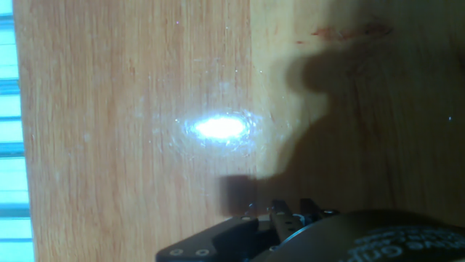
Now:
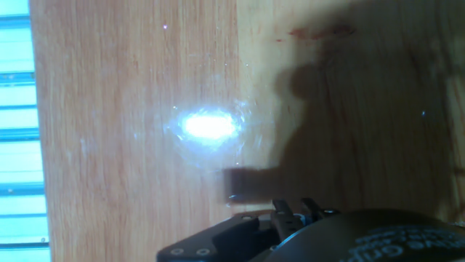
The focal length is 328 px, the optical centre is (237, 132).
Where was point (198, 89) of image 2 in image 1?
[204, 100]
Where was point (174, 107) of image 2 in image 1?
[175, 120]
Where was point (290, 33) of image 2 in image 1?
[313, 34]
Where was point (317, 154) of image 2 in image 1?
[343, 177]
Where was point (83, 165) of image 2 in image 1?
[73, 185]
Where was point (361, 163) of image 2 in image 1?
[397, 188]
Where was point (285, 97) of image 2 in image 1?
[306, 110]
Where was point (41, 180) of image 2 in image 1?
[26, 201]
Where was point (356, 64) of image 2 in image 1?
[392, 70]
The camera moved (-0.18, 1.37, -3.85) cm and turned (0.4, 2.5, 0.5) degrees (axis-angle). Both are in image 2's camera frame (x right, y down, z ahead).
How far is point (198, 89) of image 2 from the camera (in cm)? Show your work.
Same point in image 1: (204, 100)
Lens distortion: small
Without the rotation = (204, 100) rotated by (-0.4, -2.5, -0.5) degrees = (189, 102)
Disparity in y = 102 - 89 = 13 px
Pixels from centre = 102 - 132 = -30 px
Depth = (focal length * move down - pixels from centre * move ahead) / disparity = (328 * 1.37 - (-30) * (-3.85)) / 13 = (449.36 - 115.5) / 13 = 333.86 / 13 = 25.7 cm
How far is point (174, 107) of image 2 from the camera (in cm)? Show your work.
Same point in image 1: (175, 120)
Lens distortion: small
Without the rotation = (175, 120) rotated by (-0.4, -2.5, -0.5) degrees = (160, 123)
Disparity in y = 123 - 107 = 16 px
Pixels from centre = 123 - 132 = -9 px
Depth = (focal length * move down - pixels from centre * move ahead) / disparity = (328 * 1.37 - (-9) * (-3.85)) / 16 = (449.36 - 34.65) / 16 = 414.71 / 16 = 25.9 cm
